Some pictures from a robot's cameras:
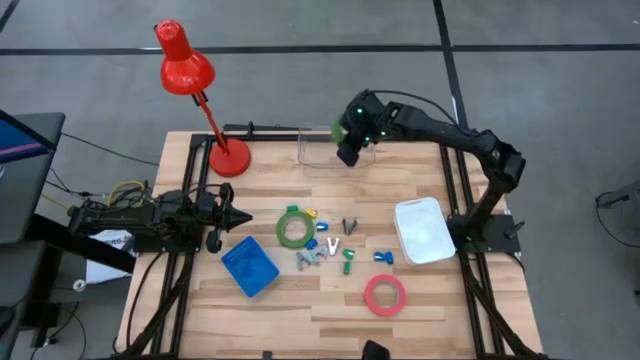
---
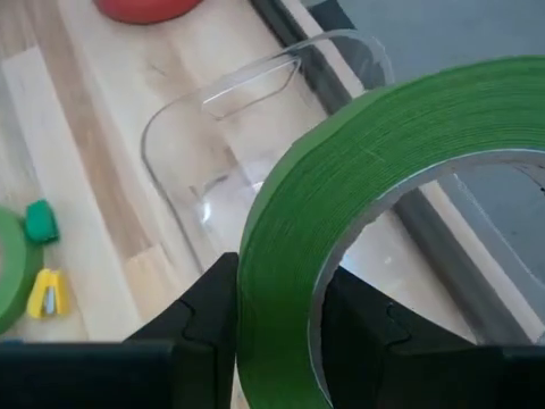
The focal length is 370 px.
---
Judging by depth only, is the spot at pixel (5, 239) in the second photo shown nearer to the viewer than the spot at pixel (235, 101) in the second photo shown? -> Yes
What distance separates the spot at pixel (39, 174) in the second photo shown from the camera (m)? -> The spot at pixel (39, 174) in the second photo shown lies at roughly 0.328m from the camera.
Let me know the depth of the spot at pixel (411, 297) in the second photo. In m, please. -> The spot at pixel (411, 297) in the second photo sits 0.292m from the camera.
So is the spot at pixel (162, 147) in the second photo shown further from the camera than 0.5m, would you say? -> No
